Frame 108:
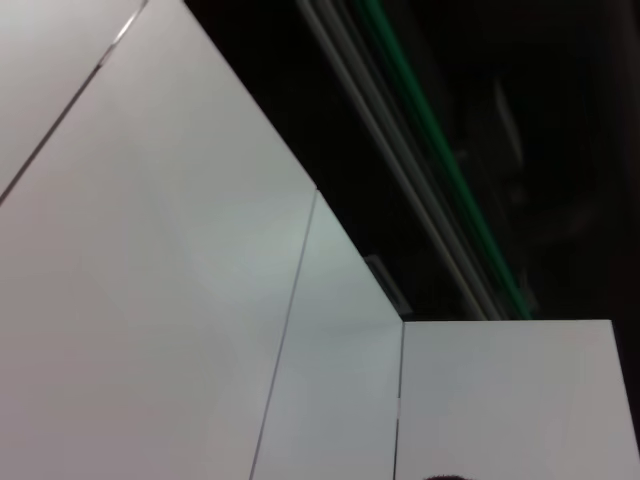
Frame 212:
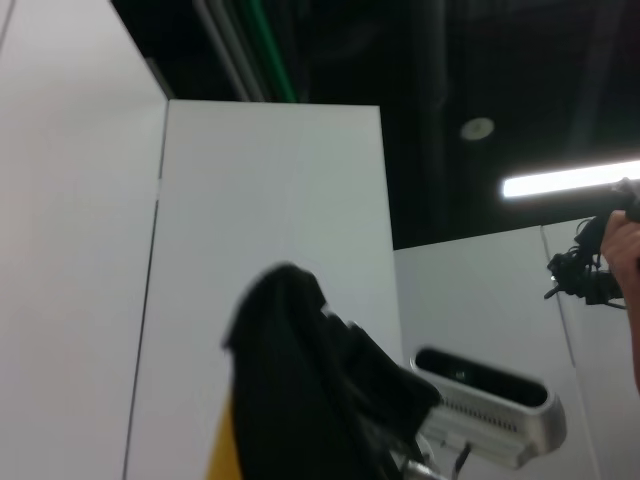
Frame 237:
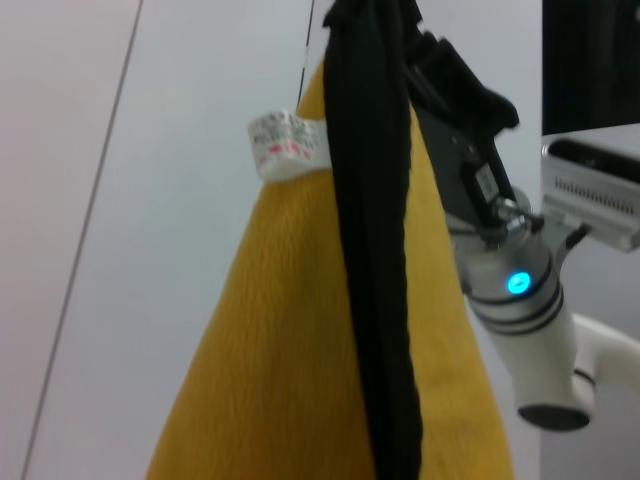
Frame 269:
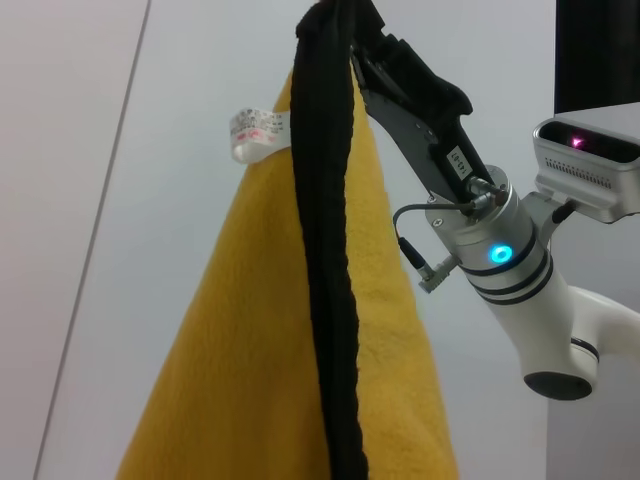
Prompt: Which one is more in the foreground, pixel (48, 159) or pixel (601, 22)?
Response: pixel (48, 159)

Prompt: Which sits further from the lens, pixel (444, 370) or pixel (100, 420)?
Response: pixel (444, 370)

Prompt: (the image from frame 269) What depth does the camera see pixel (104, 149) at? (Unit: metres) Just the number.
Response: 0.60

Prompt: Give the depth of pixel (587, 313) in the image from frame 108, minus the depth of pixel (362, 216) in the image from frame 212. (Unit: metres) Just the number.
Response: 1.94

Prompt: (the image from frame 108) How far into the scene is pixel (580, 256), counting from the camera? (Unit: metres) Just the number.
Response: 2.74

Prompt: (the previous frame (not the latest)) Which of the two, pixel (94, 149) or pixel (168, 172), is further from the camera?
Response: pixel (168, 172)

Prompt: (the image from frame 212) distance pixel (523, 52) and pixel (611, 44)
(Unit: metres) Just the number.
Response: 0.36

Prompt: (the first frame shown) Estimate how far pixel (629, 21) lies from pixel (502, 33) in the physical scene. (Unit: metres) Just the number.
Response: 0.41

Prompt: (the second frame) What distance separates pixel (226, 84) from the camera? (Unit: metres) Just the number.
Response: 2.38

